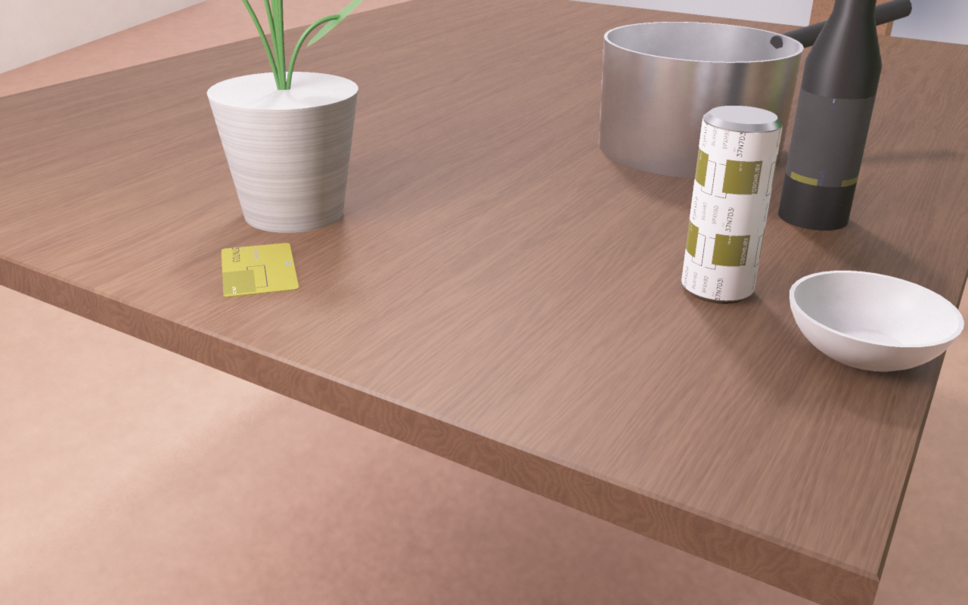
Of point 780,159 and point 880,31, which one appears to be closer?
point 780,159

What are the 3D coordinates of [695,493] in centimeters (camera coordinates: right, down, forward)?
(11.0, 9.9, 47.1)

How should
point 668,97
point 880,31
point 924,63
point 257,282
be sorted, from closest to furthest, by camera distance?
point 257,282, point 668,97, point 924,63, point 880,31

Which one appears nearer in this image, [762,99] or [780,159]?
[762,99]

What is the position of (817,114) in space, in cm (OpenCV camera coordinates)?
(27.5, -15.5, 74.9)

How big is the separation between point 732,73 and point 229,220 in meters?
0.479

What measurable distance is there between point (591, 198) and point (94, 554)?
904 mm

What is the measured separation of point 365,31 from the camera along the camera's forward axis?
4.985 feet

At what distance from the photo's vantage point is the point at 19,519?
134.4 centimetres

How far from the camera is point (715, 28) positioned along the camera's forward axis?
3.329 feet

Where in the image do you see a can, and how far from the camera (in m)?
(730, 203), 0.622 m

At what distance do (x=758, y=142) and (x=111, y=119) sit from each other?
76.1 cm

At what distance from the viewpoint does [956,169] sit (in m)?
0.939

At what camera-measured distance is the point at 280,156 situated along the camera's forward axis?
28.39 inches

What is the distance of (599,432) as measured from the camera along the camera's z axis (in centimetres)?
51.8

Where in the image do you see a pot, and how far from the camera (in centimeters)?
(682, 91), 86.4 centimeters

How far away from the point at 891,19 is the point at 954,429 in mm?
877

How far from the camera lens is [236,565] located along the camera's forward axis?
126.9cm

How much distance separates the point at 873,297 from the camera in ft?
2.066
